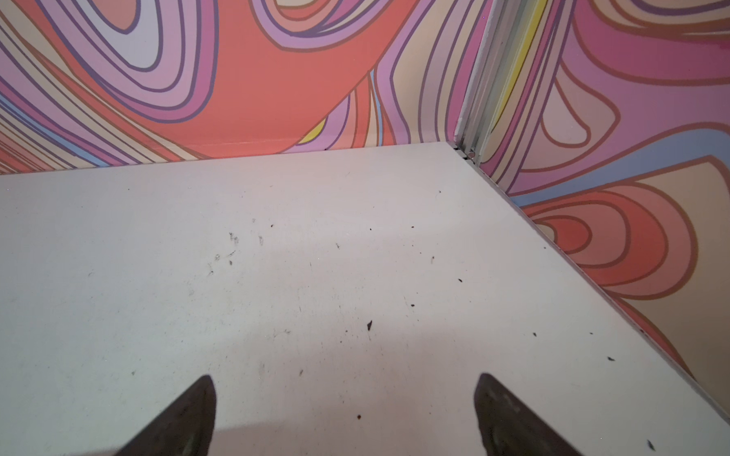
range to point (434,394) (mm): 172
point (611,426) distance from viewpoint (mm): 170
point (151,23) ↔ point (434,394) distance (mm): 435
